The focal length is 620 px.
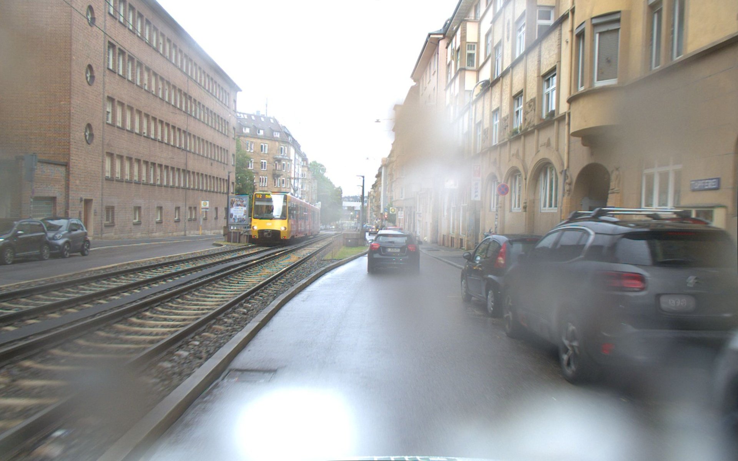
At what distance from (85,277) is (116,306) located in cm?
591

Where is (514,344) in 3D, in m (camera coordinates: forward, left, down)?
(8.49, -1.90, 1.54)

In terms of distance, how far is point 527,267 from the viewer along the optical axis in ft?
28.3

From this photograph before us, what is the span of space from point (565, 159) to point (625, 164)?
4.33 m

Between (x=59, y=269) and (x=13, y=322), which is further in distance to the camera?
(x=59, y=269)

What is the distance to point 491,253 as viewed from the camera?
12025 millimetres

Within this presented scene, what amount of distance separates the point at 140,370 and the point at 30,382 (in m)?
1.08

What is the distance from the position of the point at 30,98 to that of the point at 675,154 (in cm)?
3338

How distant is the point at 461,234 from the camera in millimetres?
41991

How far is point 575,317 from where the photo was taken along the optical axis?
21.2 ft

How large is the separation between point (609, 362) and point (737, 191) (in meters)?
7.32

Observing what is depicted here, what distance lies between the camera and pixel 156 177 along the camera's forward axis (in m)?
49.3

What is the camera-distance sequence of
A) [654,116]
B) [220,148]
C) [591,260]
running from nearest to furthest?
[591,260]
[654,116]
[220,148]

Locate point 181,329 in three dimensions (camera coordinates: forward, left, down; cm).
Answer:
(945, 294, 148)

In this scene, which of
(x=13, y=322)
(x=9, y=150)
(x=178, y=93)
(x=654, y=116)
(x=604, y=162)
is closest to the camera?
(x=13, y=322)

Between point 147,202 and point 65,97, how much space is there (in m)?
13.8

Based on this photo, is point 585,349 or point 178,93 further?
point 178,93

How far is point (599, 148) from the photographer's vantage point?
1806 centimetres

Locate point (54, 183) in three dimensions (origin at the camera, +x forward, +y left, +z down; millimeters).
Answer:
(32951, 17048, -2216)

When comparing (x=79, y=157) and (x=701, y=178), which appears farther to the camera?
(x=79, y=157)

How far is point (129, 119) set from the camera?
144 ft

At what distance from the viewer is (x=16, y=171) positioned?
98.2 feet

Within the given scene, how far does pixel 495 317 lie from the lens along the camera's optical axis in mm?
10926
